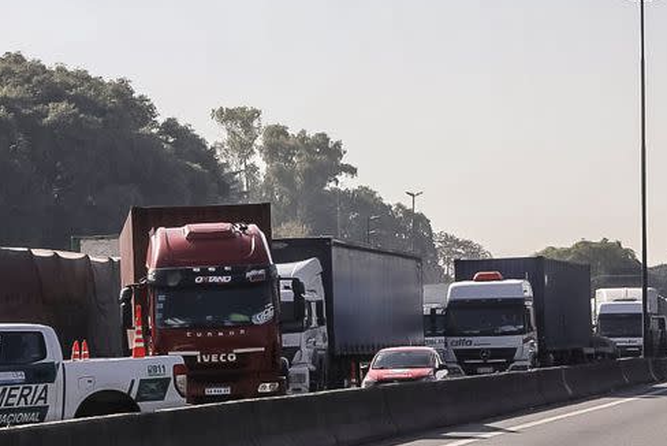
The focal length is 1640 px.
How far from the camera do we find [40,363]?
20.4 meters

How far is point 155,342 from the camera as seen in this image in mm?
28389

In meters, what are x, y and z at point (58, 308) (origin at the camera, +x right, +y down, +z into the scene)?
(-5.79, 1.80, 34.53)

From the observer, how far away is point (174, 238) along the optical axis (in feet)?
95.4

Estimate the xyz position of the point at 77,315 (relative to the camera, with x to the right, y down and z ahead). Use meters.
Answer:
(-5.55, 2.00, 35.57)

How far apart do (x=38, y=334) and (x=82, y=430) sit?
4.72 m

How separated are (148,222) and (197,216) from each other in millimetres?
975

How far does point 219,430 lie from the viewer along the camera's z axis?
64.1 ft

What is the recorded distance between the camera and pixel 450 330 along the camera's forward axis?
46.2 m

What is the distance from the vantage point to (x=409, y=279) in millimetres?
48318

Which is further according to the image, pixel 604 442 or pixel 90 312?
pixel 90 312

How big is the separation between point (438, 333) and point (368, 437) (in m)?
21.7

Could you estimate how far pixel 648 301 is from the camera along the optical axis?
68.7 metres

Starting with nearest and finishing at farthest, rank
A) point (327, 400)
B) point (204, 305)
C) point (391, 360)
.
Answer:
point (327, 400) → point (204, 305) → point (391, 360)

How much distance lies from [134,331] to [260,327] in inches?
98.0

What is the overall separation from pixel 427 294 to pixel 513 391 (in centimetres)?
3085

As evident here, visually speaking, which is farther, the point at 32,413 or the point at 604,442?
the point at 604,442

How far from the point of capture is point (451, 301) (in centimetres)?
4660

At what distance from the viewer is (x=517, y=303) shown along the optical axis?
151 feet

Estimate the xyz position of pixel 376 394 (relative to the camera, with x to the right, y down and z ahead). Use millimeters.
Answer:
(685, 2731, 26184)

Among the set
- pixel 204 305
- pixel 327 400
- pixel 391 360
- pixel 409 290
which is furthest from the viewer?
pixel 409 290

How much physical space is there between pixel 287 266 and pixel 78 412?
1591 centimetres
